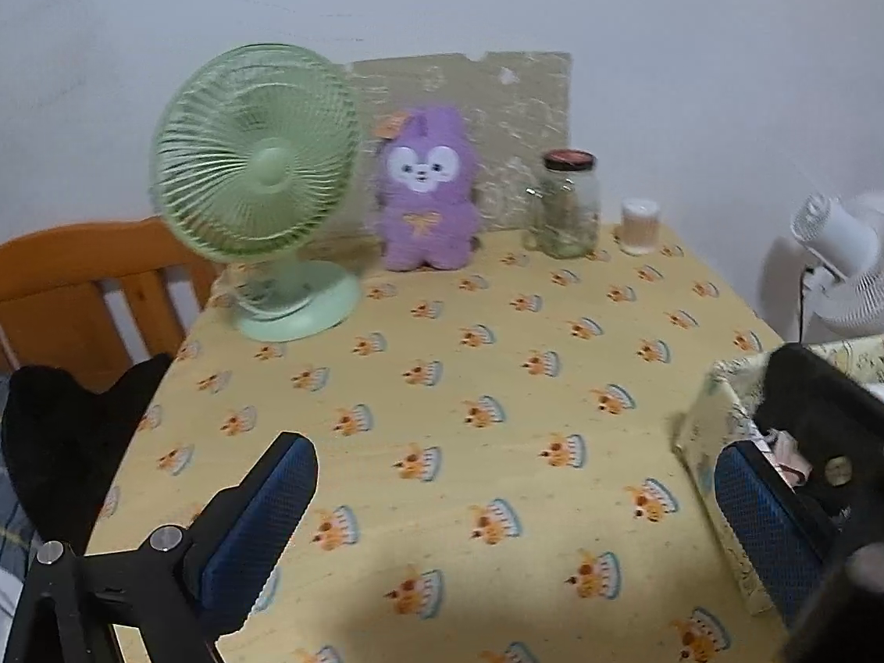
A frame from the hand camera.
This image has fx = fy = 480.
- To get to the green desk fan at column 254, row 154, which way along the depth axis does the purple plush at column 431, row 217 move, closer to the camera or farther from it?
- Closer.
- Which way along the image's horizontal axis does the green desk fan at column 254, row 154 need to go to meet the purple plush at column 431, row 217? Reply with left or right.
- Right.
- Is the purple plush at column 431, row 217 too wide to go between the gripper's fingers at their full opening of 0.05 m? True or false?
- True.
